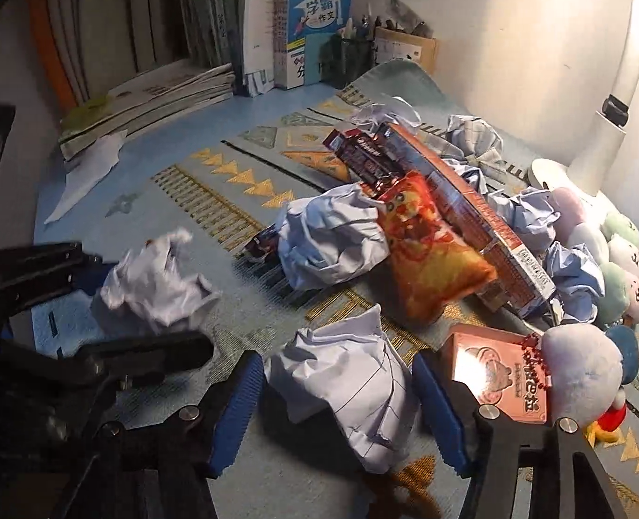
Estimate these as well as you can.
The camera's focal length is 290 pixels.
Relative to the camera, the pink box seen at (x=495, y=371) sits at a depth of 106 millimetres.
The long red box seen at (x=471, y=211) sits 145 millimetres from the camera.
Of the point at (x=257, y=187) and the orange snack bag seen at (x=430, y=254), the more distant from the viewpoint is the point at (x=257, y=187).
Relative to the camera, the point at (x=280, y=143) sits at a depth of 280 millimetres.
Between the point at (x=233, y=299) and the point at (x=140, y=383), the one lying at greater depth is the point at (x=233, y=299).
